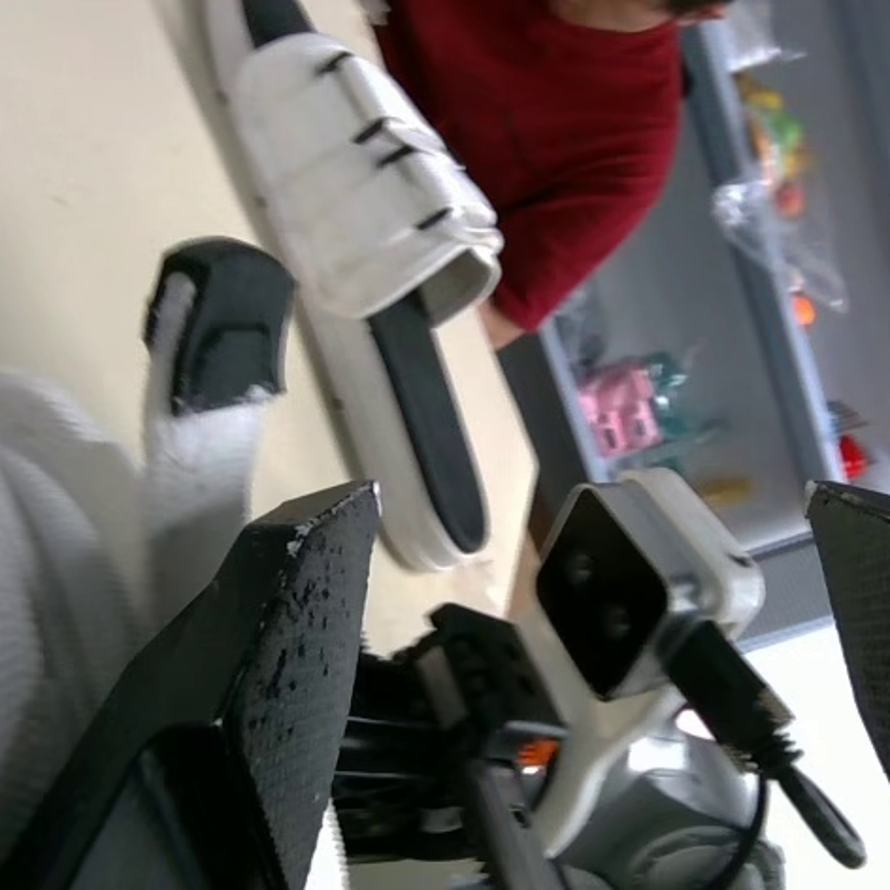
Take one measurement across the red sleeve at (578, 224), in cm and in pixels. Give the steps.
Real size ≈ 10.2 cm
Edge pixels: (550, 195), (608, 254)
Size in the image = √((608 - 550)² + (254 - 195)²) = 83 px
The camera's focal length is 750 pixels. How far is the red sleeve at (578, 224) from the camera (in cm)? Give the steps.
Depth = focal length × real size / size in the image = 750 × 10.2 / 83 = 92.2 cm
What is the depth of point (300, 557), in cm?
7.3
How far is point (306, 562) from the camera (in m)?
0.07
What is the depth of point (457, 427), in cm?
37.8
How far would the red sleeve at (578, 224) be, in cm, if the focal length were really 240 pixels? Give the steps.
Depth = focal length × real size / size in the image = 240 × 10.2 / 83 = 29.5 cm
